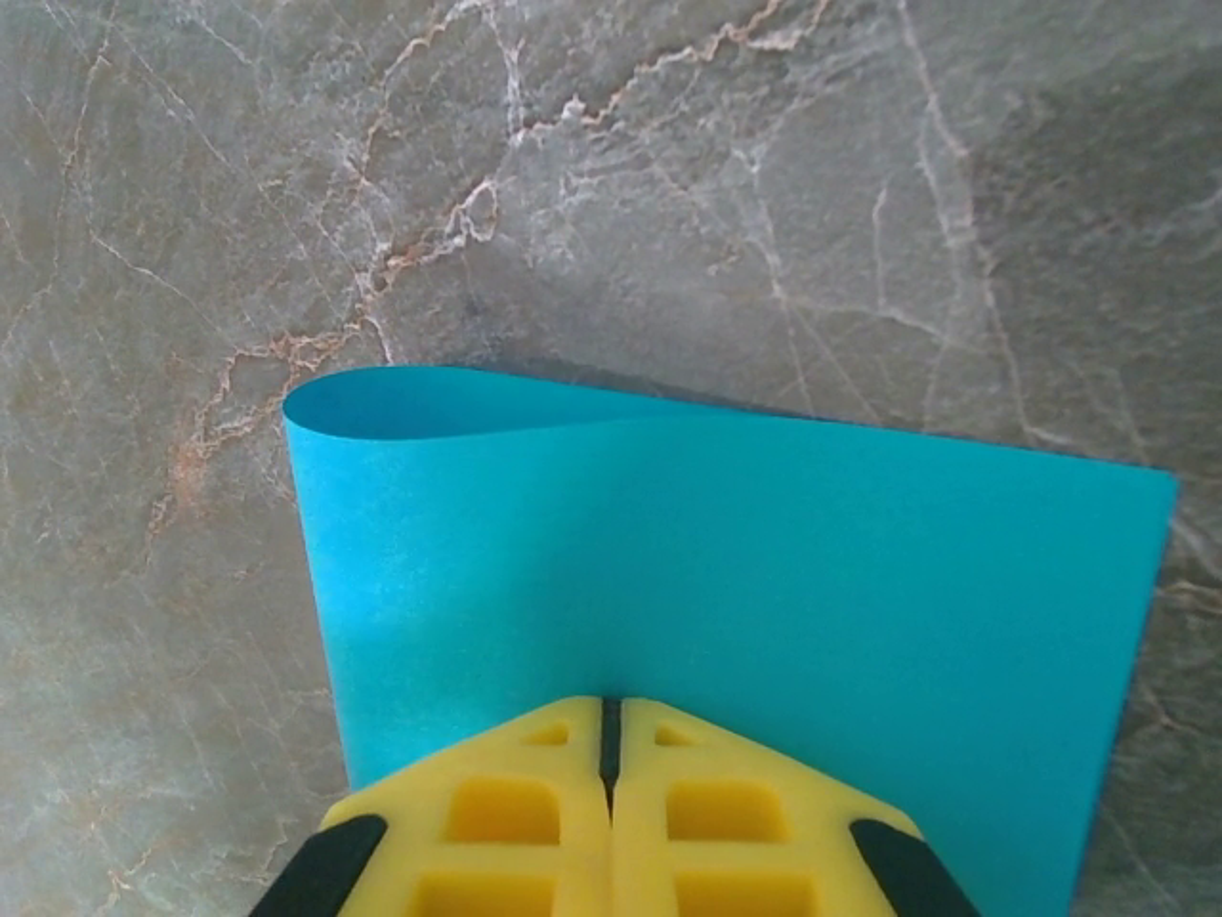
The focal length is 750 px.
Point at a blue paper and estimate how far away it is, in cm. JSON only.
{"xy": [905, 610], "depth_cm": 7.1}
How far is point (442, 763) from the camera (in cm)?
7.3
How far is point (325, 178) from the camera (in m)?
0.098
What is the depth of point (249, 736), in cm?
14.7
